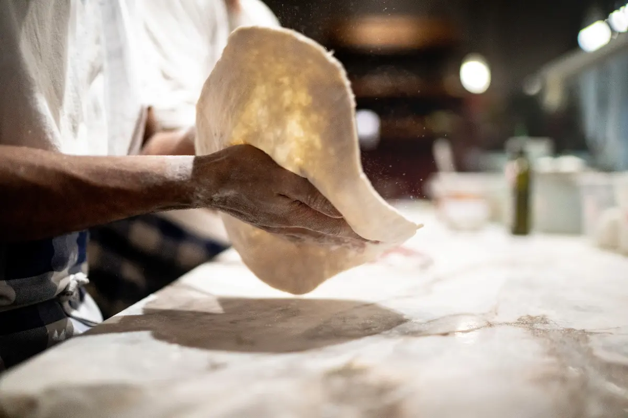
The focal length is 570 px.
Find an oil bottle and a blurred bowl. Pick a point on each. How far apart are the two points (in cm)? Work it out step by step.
Oil bottle: at (521, 192), depth ≈ 139.4 cm
Blurred bowl: at (468, 198), depth ≈ 150.5 cm
Offset across the image ≈ 10.0 cm
Depth offset = 150.5 - 139.4 = 11.1 cm
Total distance = √(offset across the image² + depth offset²) = √(10.0² + 11.1²) = 14.9 cm
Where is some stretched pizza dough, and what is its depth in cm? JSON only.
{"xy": [301, 141], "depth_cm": 67.4}
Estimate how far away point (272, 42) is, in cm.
65.1
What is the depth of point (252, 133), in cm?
70.7
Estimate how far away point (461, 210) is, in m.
1.492
